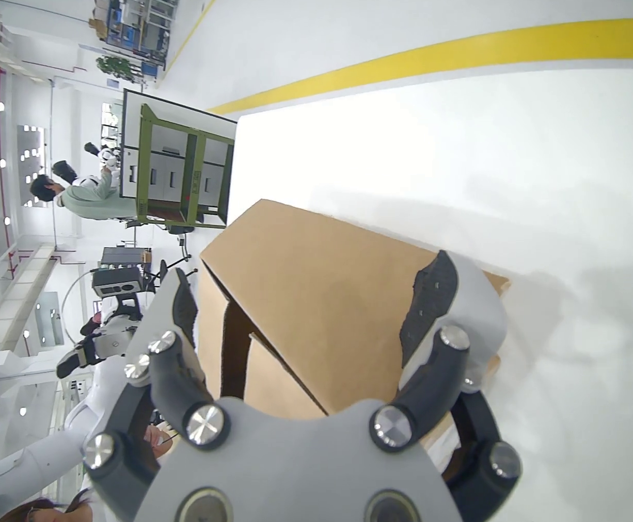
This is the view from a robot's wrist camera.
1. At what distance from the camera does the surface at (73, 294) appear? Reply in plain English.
Roughly 4.50 m from the viewpoint.
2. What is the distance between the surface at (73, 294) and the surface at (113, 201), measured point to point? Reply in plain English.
4.23 m or so.
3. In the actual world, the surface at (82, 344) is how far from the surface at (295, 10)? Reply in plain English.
approx 2.03 m
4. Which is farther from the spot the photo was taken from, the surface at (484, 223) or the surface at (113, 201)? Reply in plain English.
Probably the surface at (113, 201).
